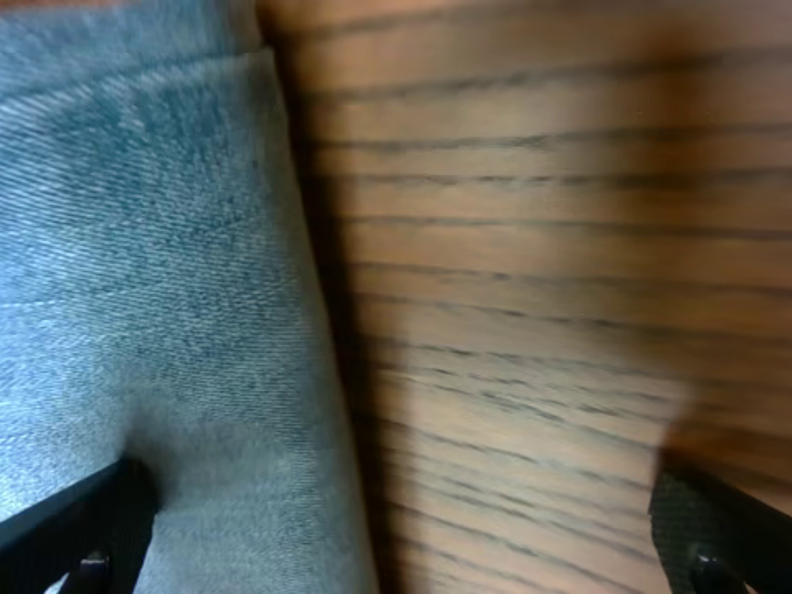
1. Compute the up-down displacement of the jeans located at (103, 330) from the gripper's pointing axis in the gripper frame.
Up: 2.5 cm.
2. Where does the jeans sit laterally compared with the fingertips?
Left: 5.4 cm.
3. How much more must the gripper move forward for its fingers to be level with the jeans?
1.2 cm.
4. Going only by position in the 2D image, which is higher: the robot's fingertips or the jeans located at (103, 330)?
The jeans located at (103, 330).
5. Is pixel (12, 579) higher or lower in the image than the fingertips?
Lower.
